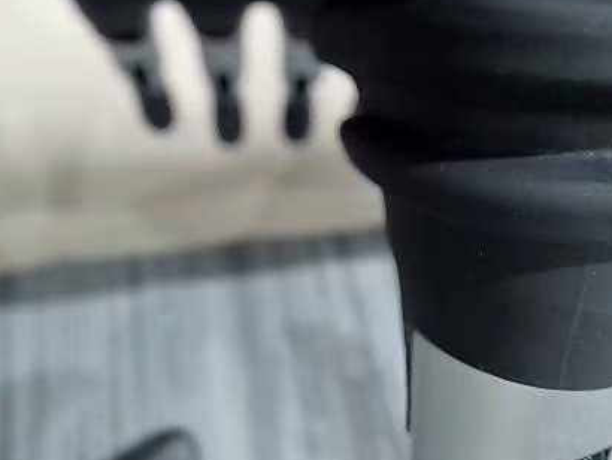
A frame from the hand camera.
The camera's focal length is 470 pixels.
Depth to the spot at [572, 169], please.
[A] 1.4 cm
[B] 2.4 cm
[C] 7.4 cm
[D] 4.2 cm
C
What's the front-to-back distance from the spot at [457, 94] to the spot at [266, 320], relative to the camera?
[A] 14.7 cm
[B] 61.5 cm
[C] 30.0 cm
B
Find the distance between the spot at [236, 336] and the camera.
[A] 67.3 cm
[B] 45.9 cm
A
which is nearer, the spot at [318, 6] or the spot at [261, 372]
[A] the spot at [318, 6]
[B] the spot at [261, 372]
A
